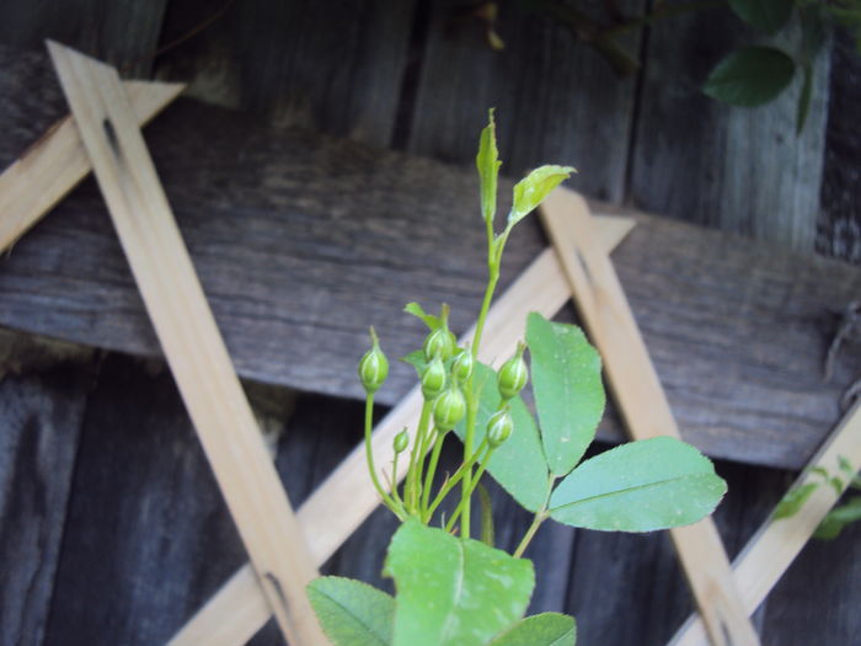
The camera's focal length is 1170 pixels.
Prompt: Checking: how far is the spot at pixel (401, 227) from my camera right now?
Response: about 62.2 centimeters

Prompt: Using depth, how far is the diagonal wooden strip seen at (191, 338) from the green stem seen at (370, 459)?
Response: about 23.0 centimeters

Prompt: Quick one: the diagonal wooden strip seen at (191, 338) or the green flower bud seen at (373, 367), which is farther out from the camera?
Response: the diagonal wooden strip

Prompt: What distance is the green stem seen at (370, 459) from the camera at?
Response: about 35.4 centimeters

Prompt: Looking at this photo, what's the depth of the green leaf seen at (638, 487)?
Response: about 39.2 centimeters

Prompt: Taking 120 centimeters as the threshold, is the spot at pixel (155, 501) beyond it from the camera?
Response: no

